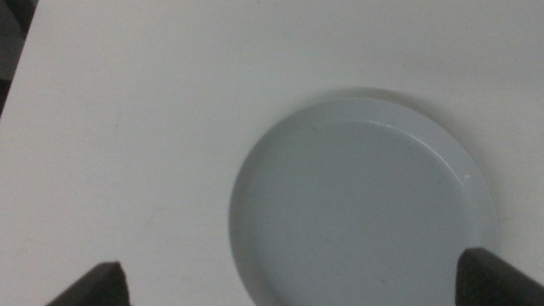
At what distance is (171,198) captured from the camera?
376 millimetres

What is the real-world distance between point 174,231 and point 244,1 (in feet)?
0.64

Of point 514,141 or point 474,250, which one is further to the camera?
point 514,141

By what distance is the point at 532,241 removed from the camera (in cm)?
37.1

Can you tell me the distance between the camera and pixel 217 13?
1.416 ft

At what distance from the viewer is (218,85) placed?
0.41 meters

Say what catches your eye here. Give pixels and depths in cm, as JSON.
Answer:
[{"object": "grey-blue bowl", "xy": [358, 221], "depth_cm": 37.3}]

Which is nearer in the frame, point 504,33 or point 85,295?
point 85,295

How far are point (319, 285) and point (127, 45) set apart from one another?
0.759 ft

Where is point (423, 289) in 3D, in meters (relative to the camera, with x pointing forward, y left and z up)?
(0.356, -0.102, -0.092)

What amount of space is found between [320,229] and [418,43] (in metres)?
0.17

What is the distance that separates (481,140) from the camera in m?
0.40

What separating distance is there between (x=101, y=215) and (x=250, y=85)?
143mm

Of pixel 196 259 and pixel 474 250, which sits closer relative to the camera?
pixel 474 250

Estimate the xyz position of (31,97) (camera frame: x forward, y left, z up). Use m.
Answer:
(0.400, 0.176, 0.040)

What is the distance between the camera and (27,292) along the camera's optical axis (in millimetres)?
350

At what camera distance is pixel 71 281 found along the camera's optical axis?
354 millimetres

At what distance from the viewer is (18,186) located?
376 millimetres
